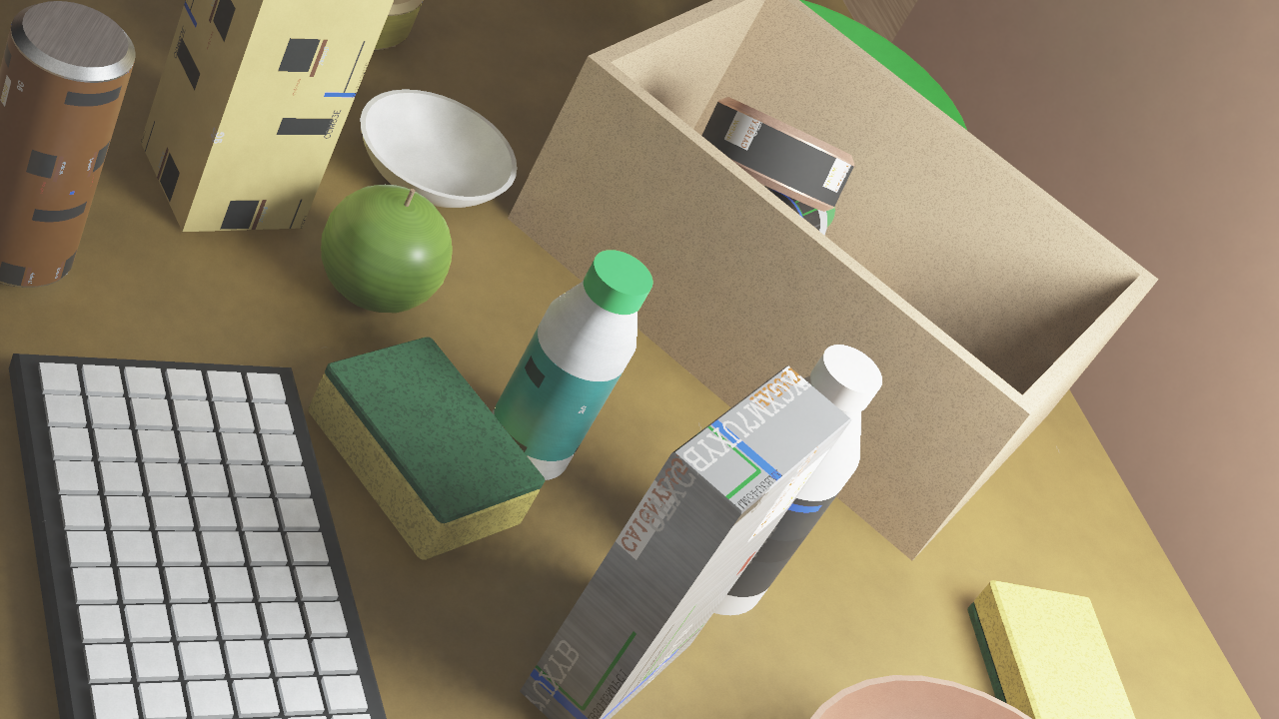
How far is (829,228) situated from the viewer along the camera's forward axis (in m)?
1.181

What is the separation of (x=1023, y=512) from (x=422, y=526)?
394mm

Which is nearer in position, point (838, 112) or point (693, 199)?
point (693, 199)

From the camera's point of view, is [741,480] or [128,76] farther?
[128,76]

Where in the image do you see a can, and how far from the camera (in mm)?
[779, 154], 1008 mm

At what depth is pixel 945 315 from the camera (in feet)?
3.803

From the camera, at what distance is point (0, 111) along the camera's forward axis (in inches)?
32.06

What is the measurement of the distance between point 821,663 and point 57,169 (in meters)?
0.431

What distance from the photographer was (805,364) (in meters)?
0.995

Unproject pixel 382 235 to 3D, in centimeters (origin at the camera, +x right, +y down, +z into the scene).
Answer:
(-12.8, -6.2, 92.4)

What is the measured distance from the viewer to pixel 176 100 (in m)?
0.942

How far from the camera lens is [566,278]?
1.053m

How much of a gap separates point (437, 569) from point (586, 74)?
295 mm

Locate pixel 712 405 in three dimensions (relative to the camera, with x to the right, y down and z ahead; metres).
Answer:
(0.041, 0.026, 1.028)

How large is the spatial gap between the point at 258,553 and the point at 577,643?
0.143 meters

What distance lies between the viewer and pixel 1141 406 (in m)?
1.289

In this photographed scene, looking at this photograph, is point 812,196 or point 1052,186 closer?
point 812,196

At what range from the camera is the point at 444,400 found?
89.1 cm
